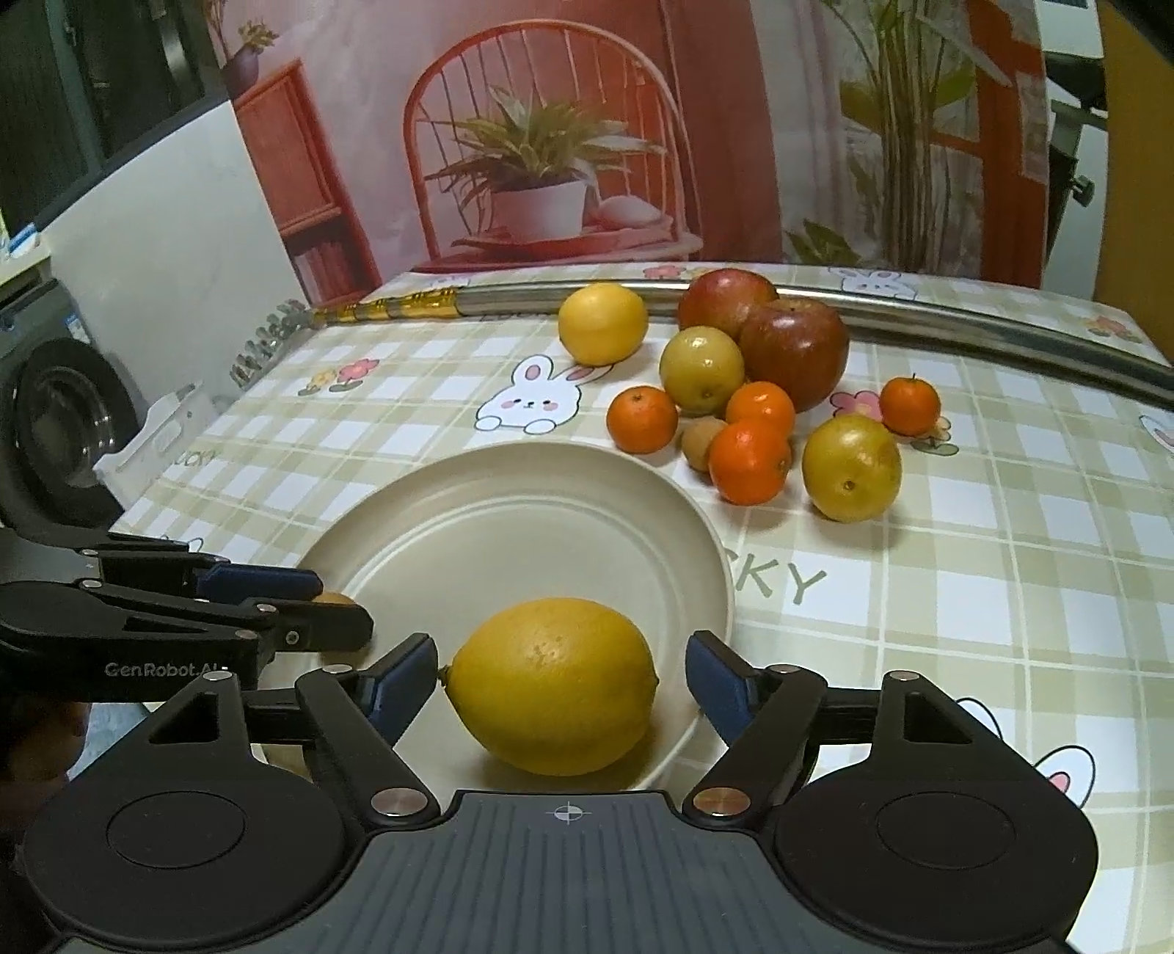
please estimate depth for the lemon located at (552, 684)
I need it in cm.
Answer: 12.4 centimeters
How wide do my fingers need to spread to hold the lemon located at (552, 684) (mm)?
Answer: 51 millimeters
